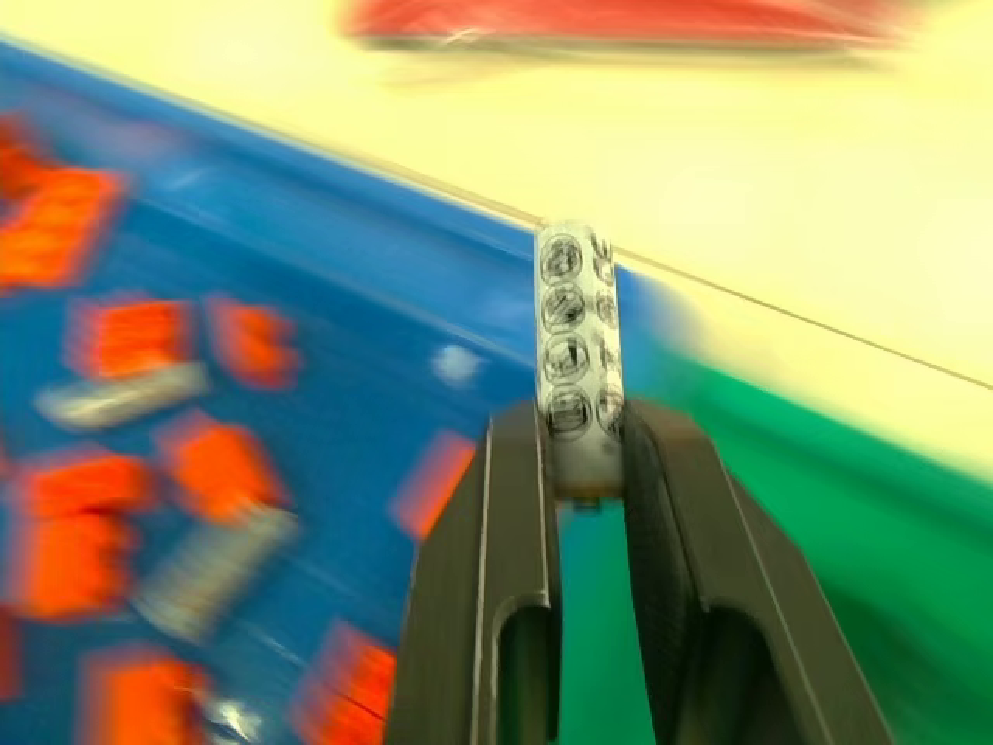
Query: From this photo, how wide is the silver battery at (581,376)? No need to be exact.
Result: 13 mm.
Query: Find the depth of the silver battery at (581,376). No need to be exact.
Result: 94 mm.
